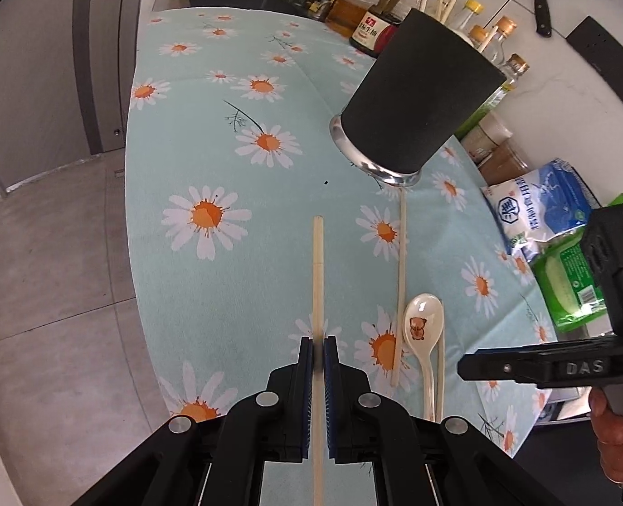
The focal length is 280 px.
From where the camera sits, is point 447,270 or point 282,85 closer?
point 447,270

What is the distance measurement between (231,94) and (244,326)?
0.244 metres

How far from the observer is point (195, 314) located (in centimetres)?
15.4

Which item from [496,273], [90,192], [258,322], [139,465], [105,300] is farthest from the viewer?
[90,192]

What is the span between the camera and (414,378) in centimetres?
18.5

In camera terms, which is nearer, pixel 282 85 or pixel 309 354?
pixel 309 354

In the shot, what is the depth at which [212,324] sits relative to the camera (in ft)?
0.512

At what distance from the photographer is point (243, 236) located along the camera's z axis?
0.190m

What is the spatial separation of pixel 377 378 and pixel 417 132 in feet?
0.696

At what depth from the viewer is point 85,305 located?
0.812 meters

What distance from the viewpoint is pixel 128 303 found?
89.3 cm

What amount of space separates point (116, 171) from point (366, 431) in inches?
58.94

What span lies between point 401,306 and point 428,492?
0.176 metres

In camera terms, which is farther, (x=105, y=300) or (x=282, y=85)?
(x=105, y=300)

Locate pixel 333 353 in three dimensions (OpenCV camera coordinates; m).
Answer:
(0.009, 0.040, 0.105)

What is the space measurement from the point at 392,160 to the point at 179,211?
0.202 meters

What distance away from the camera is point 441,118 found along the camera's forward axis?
21.1 centimetres

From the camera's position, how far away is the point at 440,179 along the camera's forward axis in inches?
12.83

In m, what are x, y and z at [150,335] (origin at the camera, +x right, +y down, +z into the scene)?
(-0.094, 0.046, 0.139)

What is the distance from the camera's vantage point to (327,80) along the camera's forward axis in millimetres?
351

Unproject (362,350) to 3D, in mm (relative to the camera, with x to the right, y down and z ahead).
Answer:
(35, 67, 182)

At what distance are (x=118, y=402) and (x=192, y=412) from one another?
0.956 meters

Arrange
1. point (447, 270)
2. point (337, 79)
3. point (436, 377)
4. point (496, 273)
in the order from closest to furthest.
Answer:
point (436, 377) → point (447, 270) → point (496, 273) → point (337, 79)
